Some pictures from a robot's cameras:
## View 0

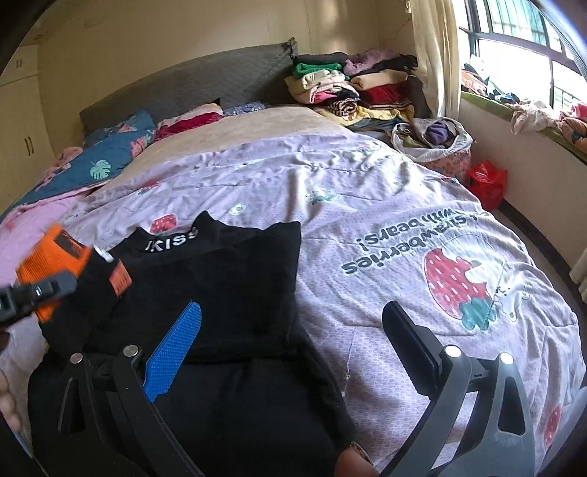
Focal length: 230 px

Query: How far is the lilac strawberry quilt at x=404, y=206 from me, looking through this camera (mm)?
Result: 313 mm
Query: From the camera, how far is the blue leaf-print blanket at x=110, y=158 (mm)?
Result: 772 mm
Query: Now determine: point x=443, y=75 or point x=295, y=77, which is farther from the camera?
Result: point x=295, y=77
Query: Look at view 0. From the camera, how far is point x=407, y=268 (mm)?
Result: 229 mm
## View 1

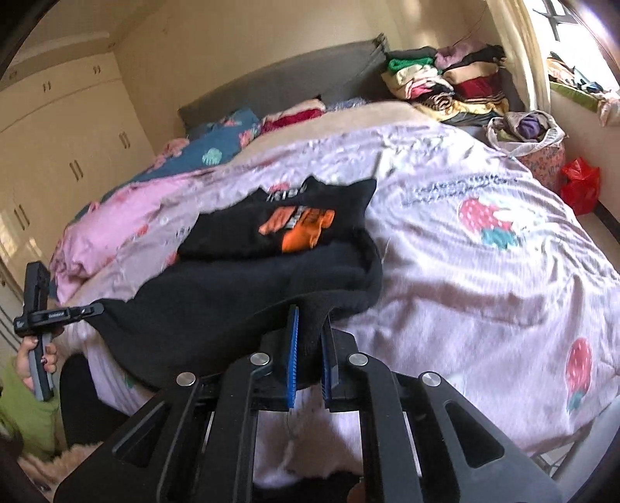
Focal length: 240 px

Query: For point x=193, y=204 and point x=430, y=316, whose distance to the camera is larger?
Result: point x=193, y=204
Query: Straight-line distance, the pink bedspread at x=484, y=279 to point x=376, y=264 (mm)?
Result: 125 mm
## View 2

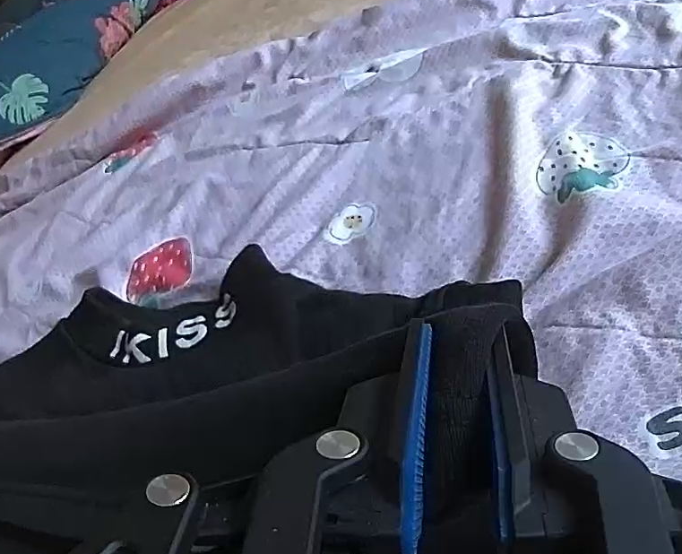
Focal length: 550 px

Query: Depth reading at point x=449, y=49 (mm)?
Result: 436 mm
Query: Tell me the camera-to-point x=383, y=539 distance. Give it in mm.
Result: 67 mm
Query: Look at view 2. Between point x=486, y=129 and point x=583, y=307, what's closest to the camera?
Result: point x=583, y=307
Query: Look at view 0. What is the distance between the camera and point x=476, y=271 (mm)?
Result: 206 mm
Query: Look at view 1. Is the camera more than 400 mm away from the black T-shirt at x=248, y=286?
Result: no
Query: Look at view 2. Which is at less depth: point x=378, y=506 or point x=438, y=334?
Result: point x=378, y=506
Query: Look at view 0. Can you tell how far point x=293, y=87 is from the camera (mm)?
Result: 1450 mm
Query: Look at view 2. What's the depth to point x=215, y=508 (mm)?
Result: 75 mm
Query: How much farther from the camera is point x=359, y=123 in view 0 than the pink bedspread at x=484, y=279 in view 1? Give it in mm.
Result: 1130 mm
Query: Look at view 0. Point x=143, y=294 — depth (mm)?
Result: 229 mm
